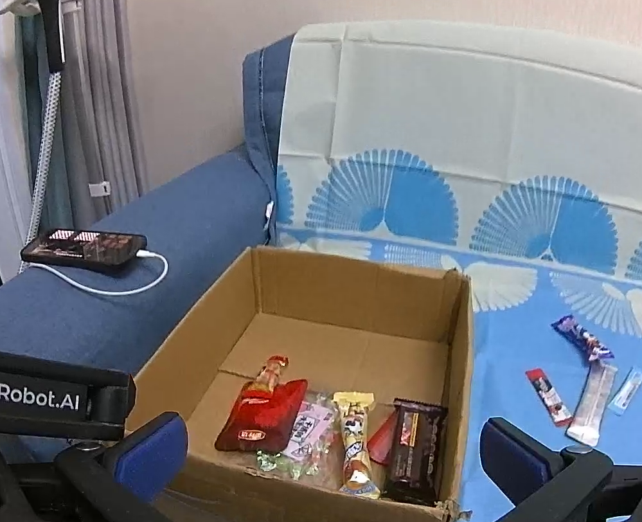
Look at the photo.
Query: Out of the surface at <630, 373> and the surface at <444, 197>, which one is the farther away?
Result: The surface at <444, 197>
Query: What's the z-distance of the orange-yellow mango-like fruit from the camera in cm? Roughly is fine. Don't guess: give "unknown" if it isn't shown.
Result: unknown
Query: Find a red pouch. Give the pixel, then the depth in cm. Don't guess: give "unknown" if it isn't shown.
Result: <262, 418>, 47 cm
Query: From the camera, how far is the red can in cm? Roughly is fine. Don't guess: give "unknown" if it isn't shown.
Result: unknown
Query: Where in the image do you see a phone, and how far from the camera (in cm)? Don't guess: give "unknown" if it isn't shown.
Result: <84, 249>, 53 cm
